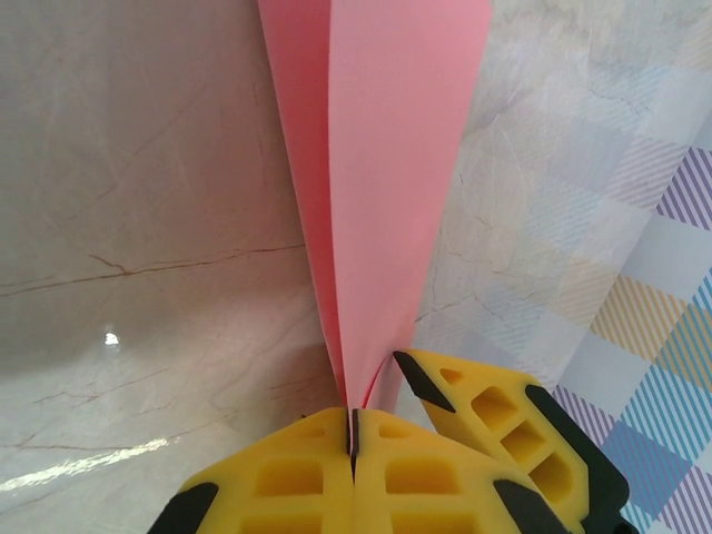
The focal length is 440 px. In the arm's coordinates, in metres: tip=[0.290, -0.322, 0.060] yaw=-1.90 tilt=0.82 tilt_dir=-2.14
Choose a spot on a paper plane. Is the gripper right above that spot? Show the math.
Paper plane: at (384, 167)
Spot straight below the gripper: (242, 339)
Error right in the image ≈ 0.047 m
Error up in the image ≈ 0.036 m
Image right, in the arm's axes = (cos(yaw), sin(yaw)) = (cos(-1.90), sin(-1.90)) = (-0.323, -0.946)
Image up, in the arm's axes = (-sin(yaw), cos(yaw)) = (0.946, -0.323)
Move = error right × image right + error up × image up = 0.047 × (-0.323, -0.946) + 0.036 × (0.946, -0.323) = (0.019, -0.056) m
New position = tip + move = (0.290, -0.322) + (0.019, -0.056) = (0.309, -0.378) m
Length of the move = √(0.019² + (-0.056)²) = 0.059 m
Lined up (within 0.02 m)? 0.059 ≥ 0.02, so no
